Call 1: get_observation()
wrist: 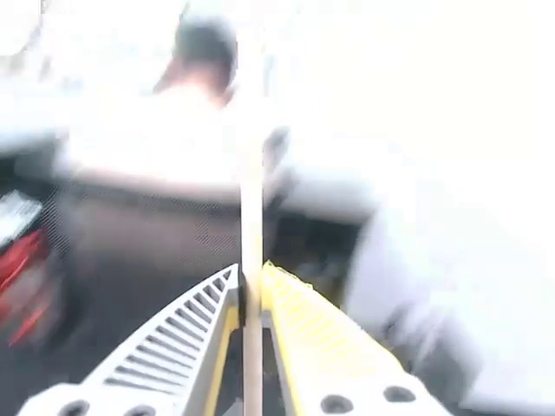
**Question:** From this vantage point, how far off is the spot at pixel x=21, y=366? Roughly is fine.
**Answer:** 50 cm

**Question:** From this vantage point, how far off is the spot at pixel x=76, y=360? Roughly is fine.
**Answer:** 52 cm

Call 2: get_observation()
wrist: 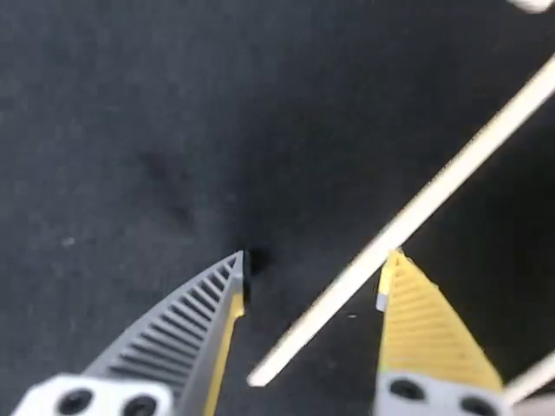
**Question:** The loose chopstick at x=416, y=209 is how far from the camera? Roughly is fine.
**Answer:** 12 cm

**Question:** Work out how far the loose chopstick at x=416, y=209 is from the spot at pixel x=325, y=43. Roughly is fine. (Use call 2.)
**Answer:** 5 cm

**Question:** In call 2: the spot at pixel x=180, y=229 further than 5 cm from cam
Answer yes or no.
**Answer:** Yes

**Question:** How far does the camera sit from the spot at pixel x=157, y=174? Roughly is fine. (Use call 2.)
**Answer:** 11 cm

